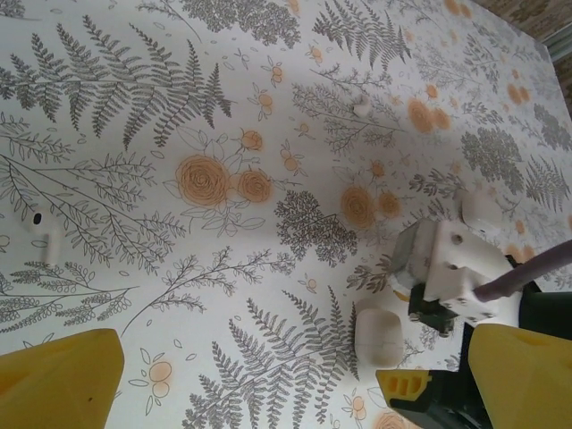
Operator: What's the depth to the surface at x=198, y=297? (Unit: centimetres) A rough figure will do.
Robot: It's roughly 23 centimetres from the lens.
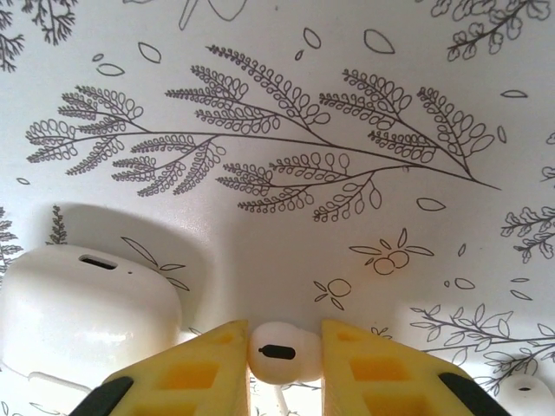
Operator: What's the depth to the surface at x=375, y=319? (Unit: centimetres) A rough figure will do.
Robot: It's roughly 9 centimetres from the lens.
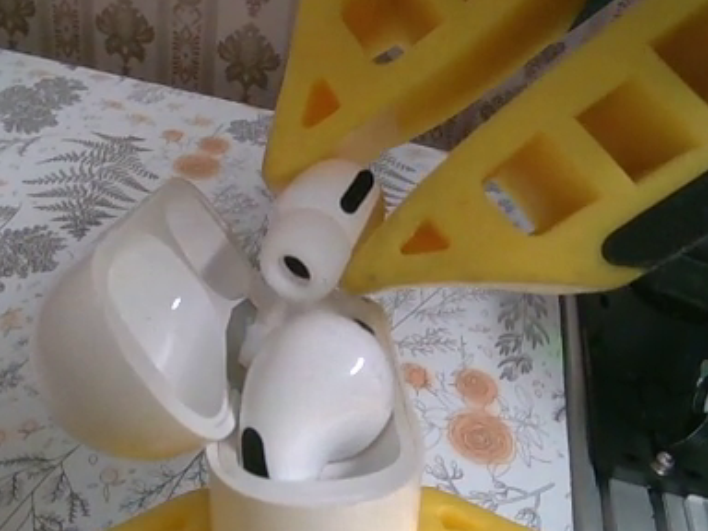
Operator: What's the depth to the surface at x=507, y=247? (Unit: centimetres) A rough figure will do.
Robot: It's roughly 9 centimetres from the lens.
